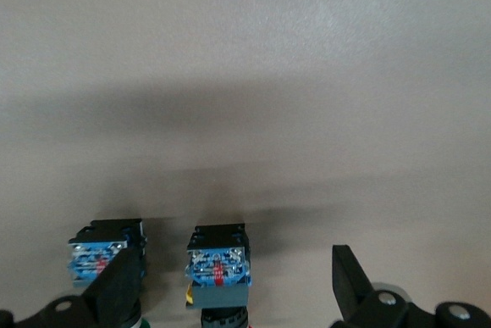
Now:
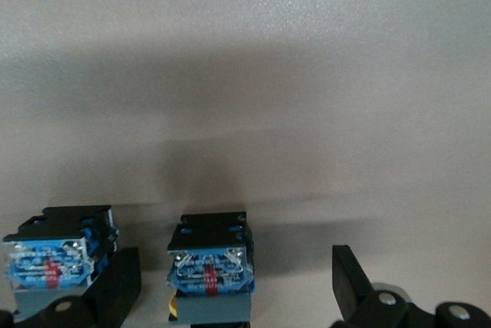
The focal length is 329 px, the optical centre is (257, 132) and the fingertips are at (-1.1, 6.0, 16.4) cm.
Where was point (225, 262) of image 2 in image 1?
[229, 259]
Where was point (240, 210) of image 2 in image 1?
[240, 222]
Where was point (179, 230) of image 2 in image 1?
[194, 236]
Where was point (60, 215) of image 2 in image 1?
[106, 225]
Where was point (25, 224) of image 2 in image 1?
[81, 231]
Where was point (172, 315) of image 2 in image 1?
[188, 302]
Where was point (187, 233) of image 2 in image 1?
[200, 238]
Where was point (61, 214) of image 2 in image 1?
[106, 224]
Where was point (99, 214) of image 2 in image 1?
[134, 224]
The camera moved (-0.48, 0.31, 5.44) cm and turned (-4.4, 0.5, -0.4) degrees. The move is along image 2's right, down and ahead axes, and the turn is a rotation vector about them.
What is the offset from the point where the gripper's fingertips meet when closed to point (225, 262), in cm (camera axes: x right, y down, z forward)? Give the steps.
Match in image 1: (229, 259)
Lens distortion: small
Corrected for the turn = (229, 259) rotated by (4.4, -0.5, 0.4) degrees = (226, 231)
Disparity in y = 231 - 262 = -31 px
Pixels from centre = 231 - 132 = 99 px
Depth = (focal length × move down - pixels from centre × move ahead) / disparity = (329 × 0.31 - 99 × 5.44) / (-31) = (101.99 - 538.56) / (-31) = -436.57 / (-31) = 14.1 cm
Right of the camera = (x - centre x) × depth / focal length = (225 - 257) × 14.1 / 329 = -1.4 cm
Down from the camera = (y - centre y) × depth / focal length = (262 - 132) × 14.1 / 329 = 5.6 cm
Offset = (right, down, depth) - fingertips = (-1.4, 5.6, 14.1) - (-1.1, 6.0, 16.4) = (-0.3, -0.4, -2.3) cm
Is that point where the fingertips would close? yes
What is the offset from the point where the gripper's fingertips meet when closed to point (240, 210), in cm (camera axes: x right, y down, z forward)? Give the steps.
Match in image 1: (240, 222)
Lens distortion: small
Corrected for the turn = (240, 222) rotated by (4.4, -0.5, 0.4) degrees = (237, 195)
Disparity in y = 195 - 210 = -15 px
Pixels from centre = 195 - 132 = 63 px
Depth = (focal length × move down - pixels from centre × move ahead) / disparity = (329 × 0.31 - 63 × 5.44) / (-15) = (101.99 - 342.72) / (-15) = -240.73 / (-15) = 16.0 cm
Right of the camera = (x - centre x) × depth / focal length = (240 - 257) × 16.0 / 329 = -0.8 cm
Down from the camera = (y - centre y) × depth / focal length = (210 - 132) × 16.0 / 329 = 3.8 cm
Offset = (right, down, depth) - fingertips = (-0.8, 3.8, 16.0) - (-1.1, 6.0, 16.4) = (0.3, -2.2, -0.4) cm
Is that point where the fingertips would close? no
